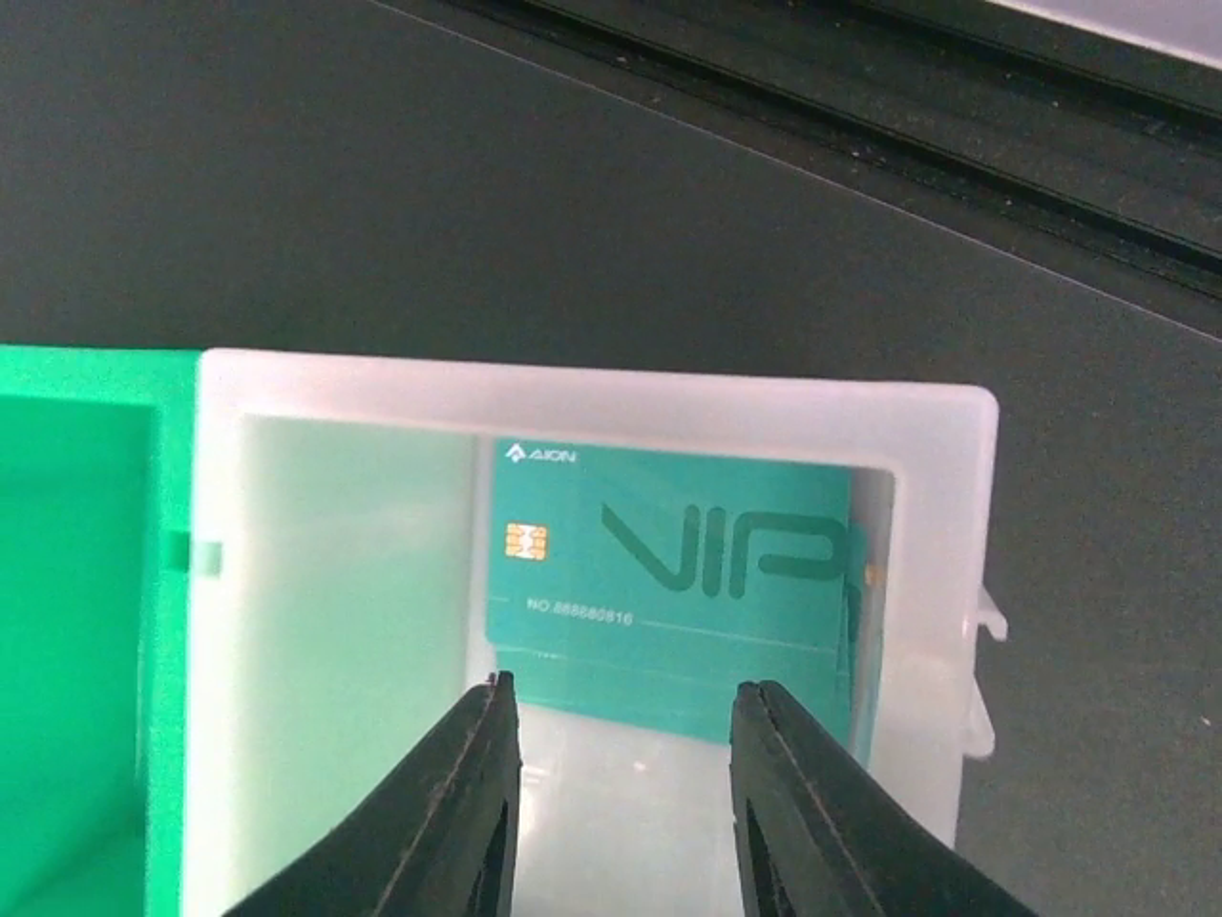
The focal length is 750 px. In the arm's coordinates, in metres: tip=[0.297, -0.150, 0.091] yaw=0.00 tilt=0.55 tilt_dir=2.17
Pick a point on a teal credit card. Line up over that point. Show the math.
Teal credit card: pixel (659, 581)
Going straight down, the gripper lands at: (737, 606)
Error right in the picture ≈ -0.018 m
Error up in the picture ≈ 0.005 m
Picture right, in the arm's axes = (cos(yaw), sin(yaw)) = (cos(0.00), sin(0.00)) = (1.000, 0.000)
Picture up, in the arm's axes = (-sin(yaw), cos(yaw)) = (0.000, 1.000)
Move = error right * picture right + error up * picture up = -0.018 * (1.000, 0.000) + 0.005 * (0.000, 1.000) = (-0.018, 0.005) m
Goal = tip + move = (0.297, -0.150) + (-0.018, 0.005) = (0.279, -0.145) m
Length of the move = sqrt((-0.018)^2 + 0.005^2) = 0.019 m
Lined up to begin with (within 0.02 m)? 0.019 < 0.02, so yes
